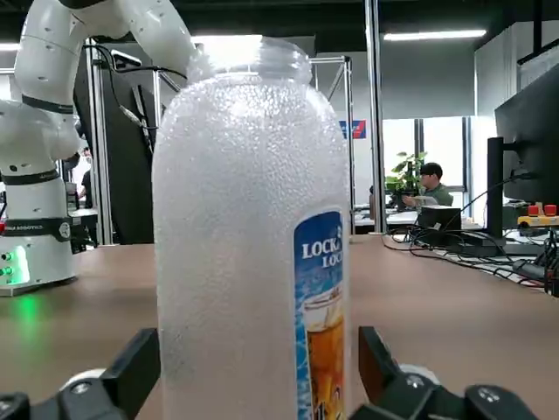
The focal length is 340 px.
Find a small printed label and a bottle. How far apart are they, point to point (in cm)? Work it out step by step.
Small printed label: pixel (319, 235), depth ≈ 12.6 cm
Bottle: pixel (251, 165), depth ≈ 11.8 cm
Offset in the image plane ≈ 3.5 cm
Depth offset = 12.6 − 11.8 = 0.8 cm
Straight-line distance = √(offset in the image plane² + depth offset²) = √(3.5² + 0.8²) = 3.6 cm
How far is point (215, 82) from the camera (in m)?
0.125
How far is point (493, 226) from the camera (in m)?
1.009
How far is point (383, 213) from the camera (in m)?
1.487
